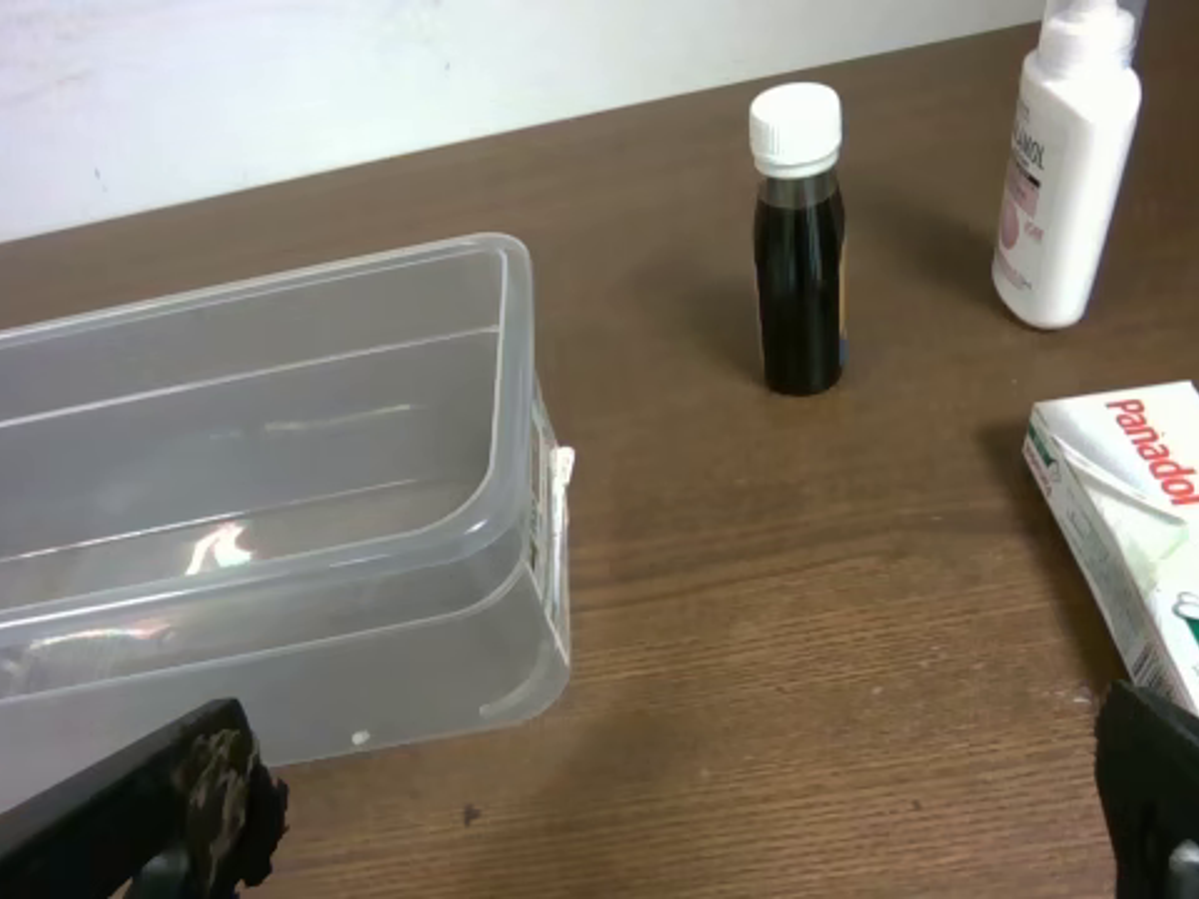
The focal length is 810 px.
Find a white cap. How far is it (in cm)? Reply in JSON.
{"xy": [795, 121], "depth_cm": 26.5}
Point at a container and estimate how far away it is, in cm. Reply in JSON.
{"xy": [208, 490], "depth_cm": 32.5}
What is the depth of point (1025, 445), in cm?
27.9
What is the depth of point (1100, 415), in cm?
25.9
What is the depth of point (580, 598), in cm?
28.0
